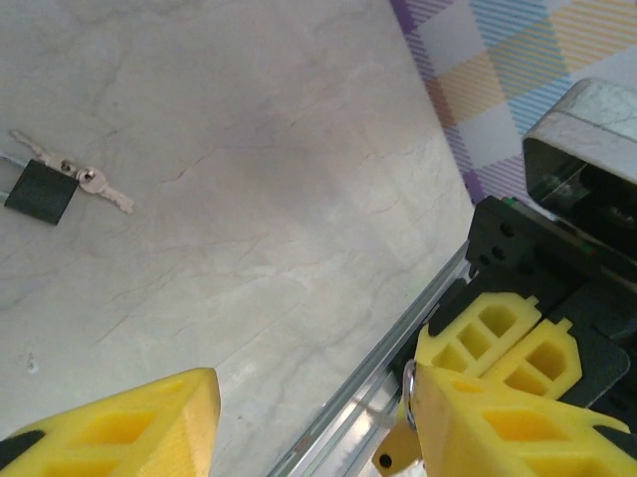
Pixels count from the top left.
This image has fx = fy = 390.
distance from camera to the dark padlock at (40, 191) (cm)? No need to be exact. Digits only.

23

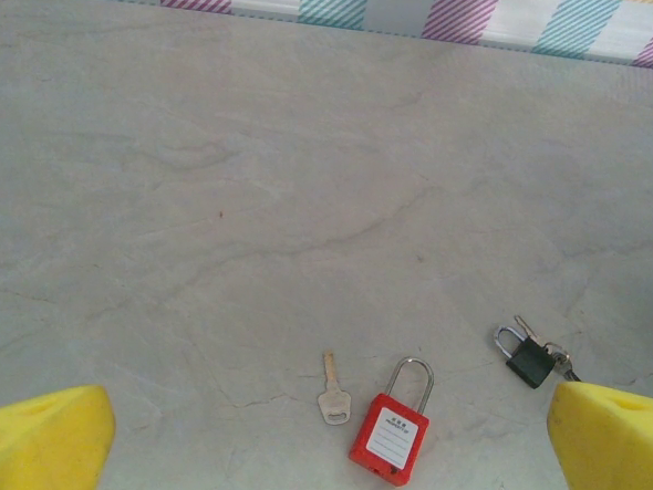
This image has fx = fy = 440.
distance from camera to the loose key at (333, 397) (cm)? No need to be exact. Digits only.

31

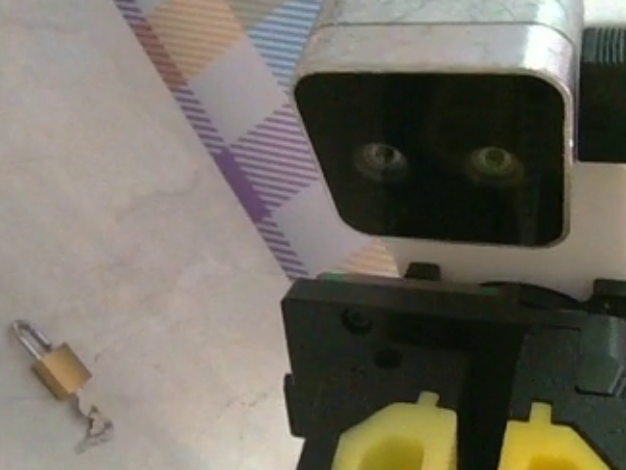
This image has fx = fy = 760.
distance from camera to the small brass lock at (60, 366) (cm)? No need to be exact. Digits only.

41

